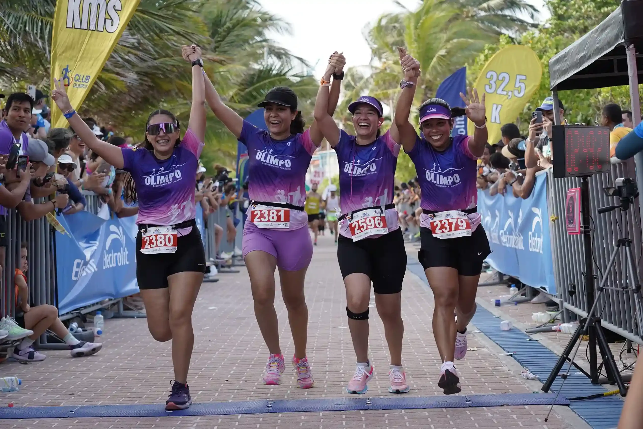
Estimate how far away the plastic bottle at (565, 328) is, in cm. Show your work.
Edges: (552, 328), (578, 324)
Actual size ≈ 28.4 cm
Size in the image = √((578 - 552)² + (328 - 324)²) = 26 px
Focal length ≈ 800 px
Distance from the camera = focal length · actual size / size in the image = 800 · 28.4 / 26 = 873.8 cm
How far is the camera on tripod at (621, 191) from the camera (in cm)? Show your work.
Edges: (598, 212), (634, 180)
Actual size ≈ 33.9 cm
Size in the image = √((634 - 598)² + (212 - 180)²) = 48 px
Distance from the camera = focal length · actual size / size in the image = 800 · 33.9 / 48 = 565.0 cm
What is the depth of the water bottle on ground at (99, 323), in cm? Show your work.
Edges: (98, 311), (98, 335)
Actual size ≈ 30.9 cm
Size in the image = 335 - 311 = 24 px
Distance from the camera = focal length · actual size / size in the image = 800 · 30.9 / 24 = 1030.0 cm
